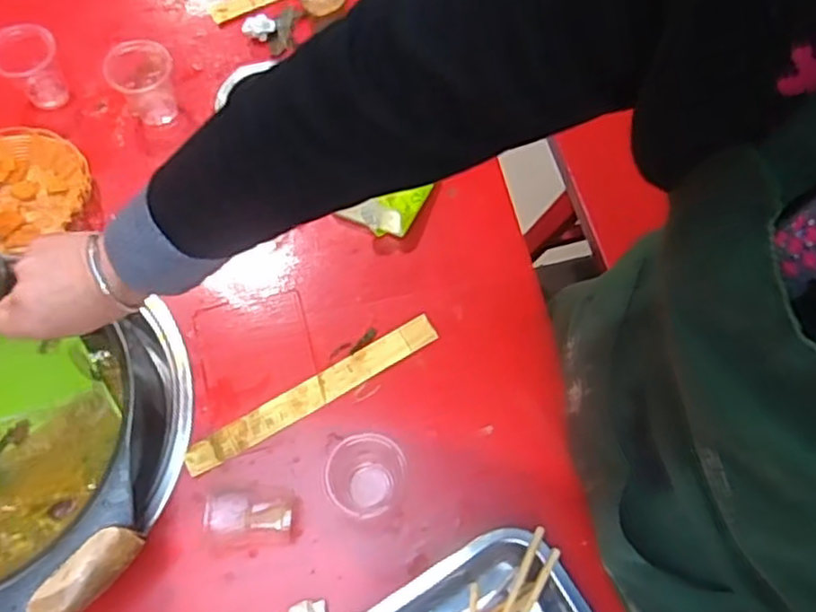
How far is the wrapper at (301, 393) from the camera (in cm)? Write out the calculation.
Edges: (186, 467), (432, 326)
Real size ~ 27.3 cm
Size in pixels = sqrt((432 - 186)**2 + (467 - 326)**2) = 284 px
Focal length ~ 710 px
Distance from the camera = focal length * real size / size in pixels = 710 * 27.3 / 284 = 68.2 cm
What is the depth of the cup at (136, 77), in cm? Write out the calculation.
Edges: (146, 39), (147, 125)
Real size ~ 9.5 cm
Size in pixels = sqrt((147 - 146)**2 + (125 - 39)**2) = 86 px
Distance from the camera = focal length * real size / size in pixels = 710 * 9.5 / 86 = 78.4 cm
